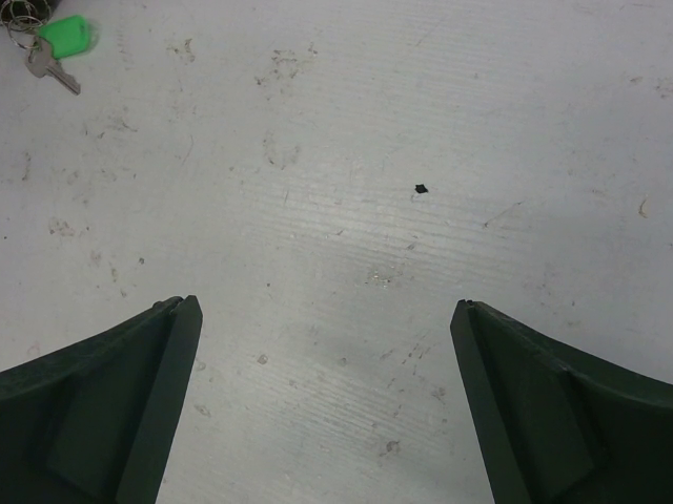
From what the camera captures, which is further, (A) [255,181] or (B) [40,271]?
(B) [40,271]

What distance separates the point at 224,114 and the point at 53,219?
0.132 m

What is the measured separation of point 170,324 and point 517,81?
19.1cm

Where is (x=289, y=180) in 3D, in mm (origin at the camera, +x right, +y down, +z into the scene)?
(-25, -38, 244)

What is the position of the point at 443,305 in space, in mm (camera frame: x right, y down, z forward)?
(51, 25, 217)

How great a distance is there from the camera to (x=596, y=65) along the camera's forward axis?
0.683 ft

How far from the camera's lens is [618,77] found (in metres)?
0.205

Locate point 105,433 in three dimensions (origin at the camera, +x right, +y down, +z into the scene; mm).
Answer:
(-45, 35, 88)

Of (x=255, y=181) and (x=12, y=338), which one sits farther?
(x=12, y=338)

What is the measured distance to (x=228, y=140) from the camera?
10.10 inches

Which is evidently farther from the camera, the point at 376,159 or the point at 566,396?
the point at 376,159

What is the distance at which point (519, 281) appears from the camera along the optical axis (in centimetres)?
20.9

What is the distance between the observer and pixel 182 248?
0.846 ft

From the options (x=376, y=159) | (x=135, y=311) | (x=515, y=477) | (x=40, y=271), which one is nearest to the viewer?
(x=515, y=477)

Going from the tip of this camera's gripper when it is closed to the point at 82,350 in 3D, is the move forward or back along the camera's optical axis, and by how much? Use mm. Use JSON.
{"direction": "back", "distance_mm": 54}

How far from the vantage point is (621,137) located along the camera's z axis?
0.203 meters

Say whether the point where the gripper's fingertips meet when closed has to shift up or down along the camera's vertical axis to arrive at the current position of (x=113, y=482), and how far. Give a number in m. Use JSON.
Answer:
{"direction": "down", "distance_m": 0.029}

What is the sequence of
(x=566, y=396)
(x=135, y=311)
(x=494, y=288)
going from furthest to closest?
(x=135, y=311)
(x=494, y=288)
(x=566, y=396)

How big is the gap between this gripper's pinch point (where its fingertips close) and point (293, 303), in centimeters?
9.0

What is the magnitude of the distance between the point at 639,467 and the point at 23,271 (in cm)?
33.1

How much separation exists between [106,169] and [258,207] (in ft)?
0.348

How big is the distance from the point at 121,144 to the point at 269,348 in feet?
0.510

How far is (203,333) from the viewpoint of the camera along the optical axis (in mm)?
249

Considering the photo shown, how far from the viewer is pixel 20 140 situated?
0.981 feet

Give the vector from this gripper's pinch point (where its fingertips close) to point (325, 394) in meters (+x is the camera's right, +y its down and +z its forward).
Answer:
(-0.002, 0.053, 0.079)

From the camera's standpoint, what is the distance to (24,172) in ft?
0.969

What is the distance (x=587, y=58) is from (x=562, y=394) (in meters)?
0.189
